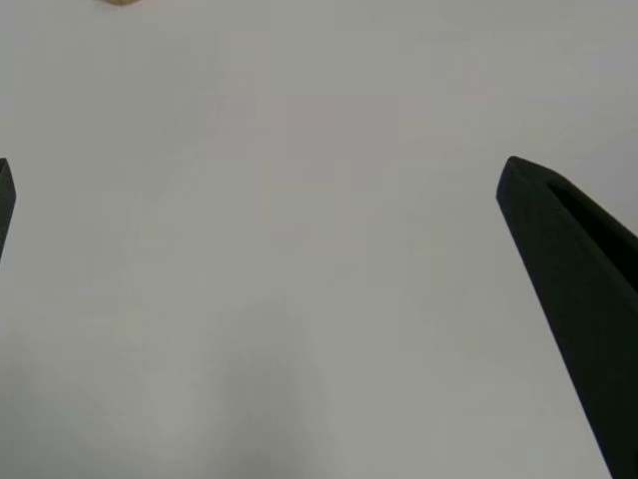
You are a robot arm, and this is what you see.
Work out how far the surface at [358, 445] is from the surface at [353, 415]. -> Estimated: 0.4 inches.
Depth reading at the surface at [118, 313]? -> 11.1 inches.
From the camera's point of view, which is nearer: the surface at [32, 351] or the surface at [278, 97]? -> The surface at [32, 351] is closest.
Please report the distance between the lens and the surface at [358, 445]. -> 9.7 inches.
